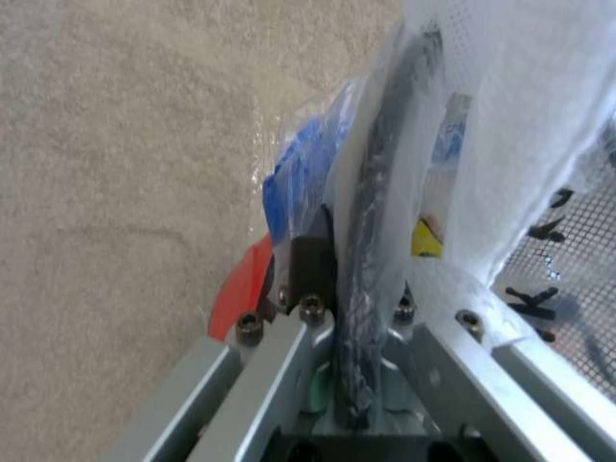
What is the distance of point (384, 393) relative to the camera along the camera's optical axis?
98 mm

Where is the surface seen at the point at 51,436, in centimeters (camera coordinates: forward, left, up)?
(27.5, 22.6, -13.8)

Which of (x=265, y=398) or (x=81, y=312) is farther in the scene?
(x=81, y=312)

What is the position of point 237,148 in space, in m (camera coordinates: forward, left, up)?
(0.435, 0.096, 0.084)

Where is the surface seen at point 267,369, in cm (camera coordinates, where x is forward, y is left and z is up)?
(7.7, 1.0, -2.6)

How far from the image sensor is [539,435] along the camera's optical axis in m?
0.059

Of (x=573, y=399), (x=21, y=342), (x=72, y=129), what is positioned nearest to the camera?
(x=573, y=399)

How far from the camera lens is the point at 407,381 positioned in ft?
0.316

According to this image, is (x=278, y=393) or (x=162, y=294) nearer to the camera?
(x=278, y=393)

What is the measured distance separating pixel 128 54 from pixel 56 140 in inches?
4.57

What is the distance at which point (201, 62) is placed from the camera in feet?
1.416

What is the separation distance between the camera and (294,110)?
1.665ft

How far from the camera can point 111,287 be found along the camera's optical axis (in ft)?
1.054

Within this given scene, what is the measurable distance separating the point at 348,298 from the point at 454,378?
0.033 metres

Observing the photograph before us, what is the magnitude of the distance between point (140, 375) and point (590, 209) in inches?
14.87

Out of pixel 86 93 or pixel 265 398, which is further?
pixel 86 93

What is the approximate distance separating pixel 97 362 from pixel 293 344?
0.306 metres

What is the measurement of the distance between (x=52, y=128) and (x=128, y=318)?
0.545ft

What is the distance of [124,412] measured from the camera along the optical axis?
0.307 m

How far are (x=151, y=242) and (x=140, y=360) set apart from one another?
0.095 meters

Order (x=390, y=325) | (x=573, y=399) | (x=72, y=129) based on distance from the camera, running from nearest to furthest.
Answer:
(x=573, y=399), (x=390, y=325), (x=72, y=129)

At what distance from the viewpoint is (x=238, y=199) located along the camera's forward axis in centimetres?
42.1

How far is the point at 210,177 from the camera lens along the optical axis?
1.328 ft
